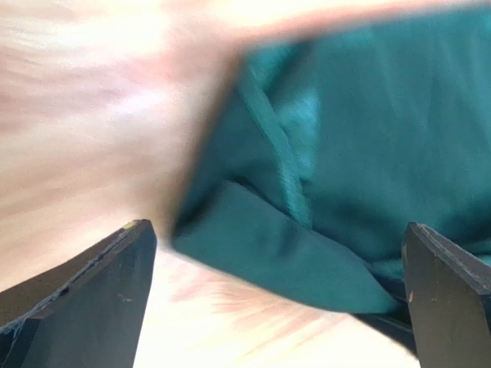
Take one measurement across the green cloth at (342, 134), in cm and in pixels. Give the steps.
True size ≈ 13.8 cm
Endpoints: (335, 32), (356, 312)
Apparent size = sqrt((356 - 335)^2 + (312 - 32)^2) = 281 px
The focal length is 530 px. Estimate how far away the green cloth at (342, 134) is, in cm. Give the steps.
Depth = focal length * true size / apparent size = 530 * 13.8 / 281 = 26.0 cm
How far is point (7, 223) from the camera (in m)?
0.184
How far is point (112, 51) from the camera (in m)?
0.198
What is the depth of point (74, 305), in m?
0.092
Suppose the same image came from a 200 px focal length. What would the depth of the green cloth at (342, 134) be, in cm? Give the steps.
Depth = focal length * true size / apparent size = 200 * 13.8 / 281 = 9.8 cm
